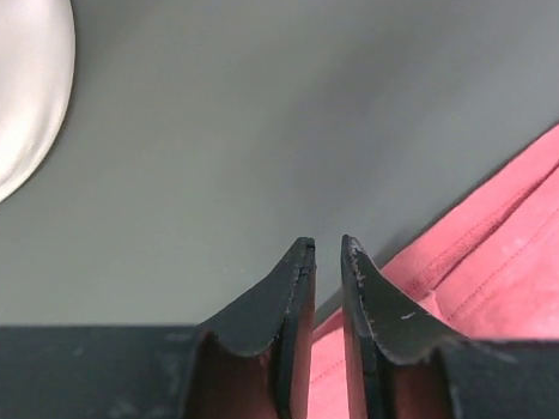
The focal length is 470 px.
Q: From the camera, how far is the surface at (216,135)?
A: By my estimate, the surface at (216,135) is 20.2 centimetres from the camera.
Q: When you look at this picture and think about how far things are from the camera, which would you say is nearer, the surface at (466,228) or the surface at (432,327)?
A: Comparing the surface at (466,228) with the surface at (432,327), the nearer to the camera is the surface at (432,327).
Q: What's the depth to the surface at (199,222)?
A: Relative to the camera, the surface at (199,222) sits at a depth of 20.7 centimetres.
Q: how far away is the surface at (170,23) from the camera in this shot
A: The surface at (170,23) is at a depth of 19.8 centimetres.
